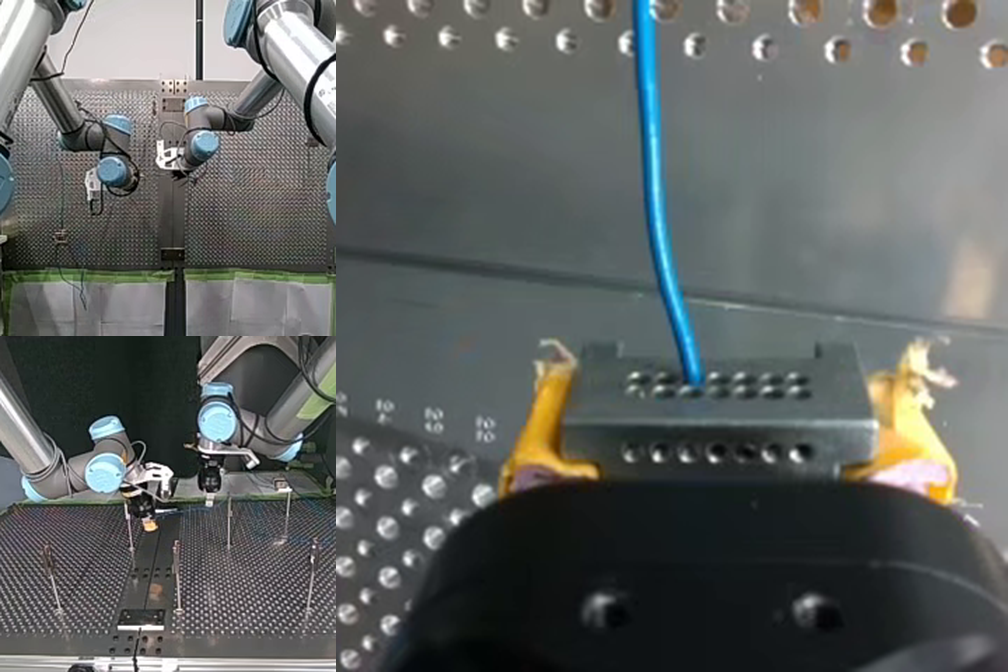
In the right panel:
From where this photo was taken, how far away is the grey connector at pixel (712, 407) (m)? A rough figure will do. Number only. 0.11
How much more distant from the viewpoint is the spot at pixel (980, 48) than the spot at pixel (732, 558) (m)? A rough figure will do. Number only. 0.13
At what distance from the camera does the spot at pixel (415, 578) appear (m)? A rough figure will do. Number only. 0.31
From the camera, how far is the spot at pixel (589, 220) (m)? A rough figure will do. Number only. 0.26
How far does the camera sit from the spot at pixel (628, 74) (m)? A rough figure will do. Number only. 0.25
